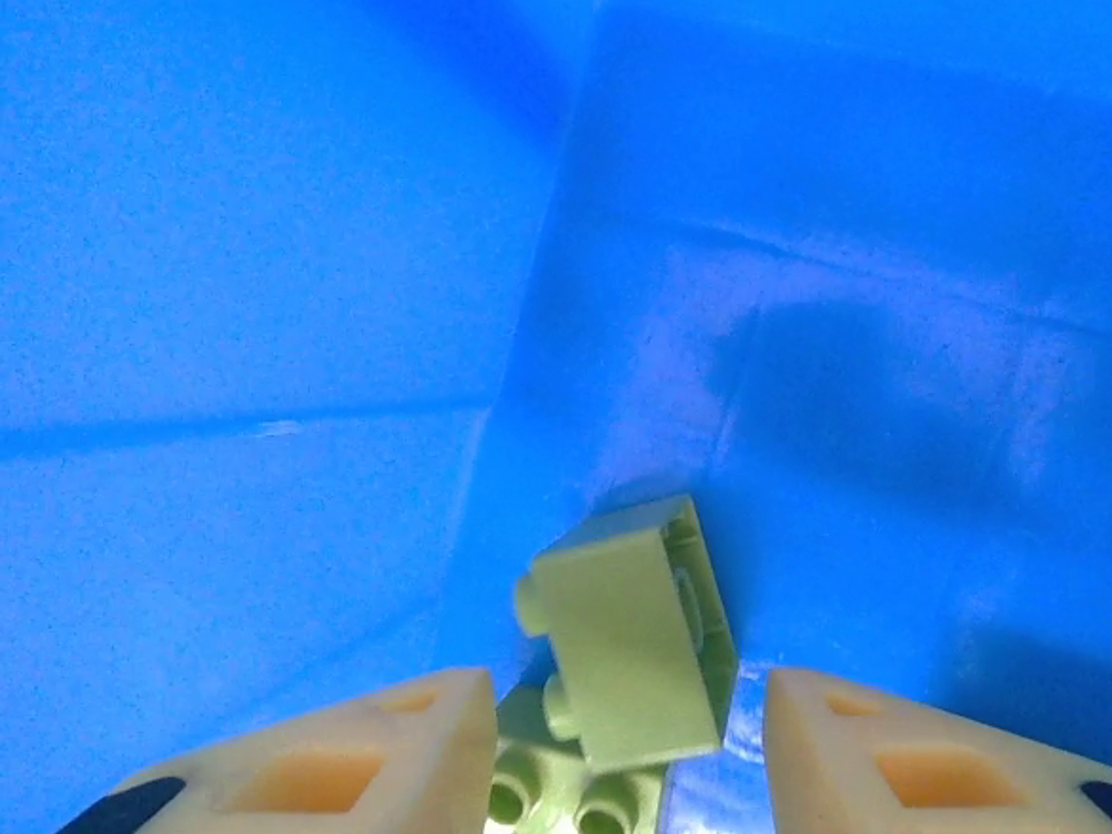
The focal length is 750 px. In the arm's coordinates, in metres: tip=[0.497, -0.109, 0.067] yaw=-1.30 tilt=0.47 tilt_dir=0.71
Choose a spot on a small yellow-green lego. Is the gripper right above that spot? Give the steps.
Small yellow-green lego: at (626, 639)
Where the gripper would land: (640, 686)
Gap right in the image ~ -0.002 m
Gap up in the image ~ 0.006 m
Image right, in the arm's axes = (cos(yaw), sin(yaw)) = (cos(-1.30), sin(-1.30)) = (0.267, -0.964)
Image up, in the arm's axes = (-sin(yaw), cos(yaw)) = (0.964, 0.267)
Move = gap right * image right + gap up * image up = -0.002 * (0.267, -0.964) + 0.006 * (0.964, 0.267) = (0.005, 0.004) m
Goal = tip + move = (0.497, -0.109) + (0.005, 0.004) = (0.502, -0.105) m
Distance to move = sqrt(0.005**2 + 0.004**2) = 0.006 m
Lined up (within 0.02 m)? 0.006 < 0.02, so yes
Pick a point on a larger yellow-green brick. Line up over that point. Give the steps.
Larger yellow-green brick: at (571, 808)
Where the gripper would land: (640, 686)
Gap right in the image ~ -0.014 m
Gap up in the image ~ -0.026 m
Image right, in the arm's axes = (cos(yaw), sin(yaw)) = (cos(-1.30), sin(-1.30)) = (0.267, -0.964)
Image up, in the arm's axes = (-sin(yaw), cos(yaw)) = (0.964, 0.267)
Move = gap right * image right + gap up * image up = -0.014 * (0.267, -0.964) + (-0.026) * (0.964, 0.267) = (-0.029, 0.007) m
Goal = tip + move = (0.497, -0.109) + (-0.029, 0.007) = (0.468, -0.102) m
Distance to move = sqrt((-0.029)**2 + 0.007**2) = 0.030 m
Already lined up (within 0.02 m)? 0.030 >= 0.02, so no
